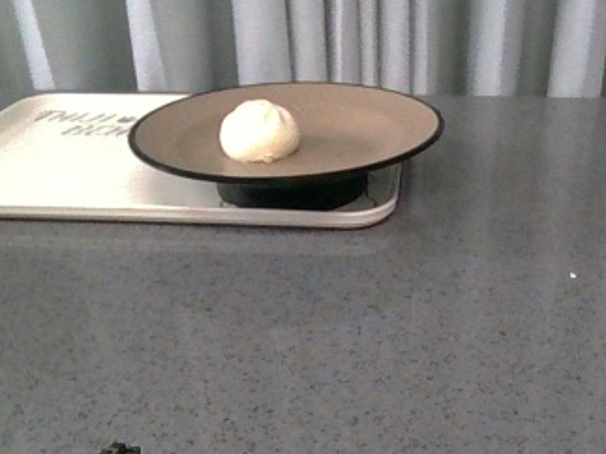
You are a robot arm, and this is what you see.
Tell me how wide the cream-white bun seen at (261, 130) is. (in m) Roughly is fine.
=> A grasp on the cream-white bun seen at (261, 130) requires a jaw opening of about 0.06 m.
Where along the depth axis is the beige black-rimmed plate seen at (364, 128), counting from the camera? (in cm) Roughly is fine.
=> The beige black-rimmed plate seen at (364, 128) sits 60 cm from the camera.
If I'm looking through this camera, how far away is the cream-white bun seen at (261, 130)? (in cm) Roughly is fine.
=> The cream-white bun seen at (261, 130) lies at roughly 53 cm from the camera.
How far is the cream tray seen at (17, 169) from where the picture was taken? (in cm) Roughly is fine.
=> The depth of the cream tray seen at (17, 169) is 60 cm.
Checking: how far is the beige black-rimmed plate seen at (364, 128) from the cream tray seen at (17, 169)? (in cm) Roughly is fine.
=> The estimated distance from the cream tray seen at (17, 169) to the beige black-rimmed plate seen at (364, 128) is 28 cm.
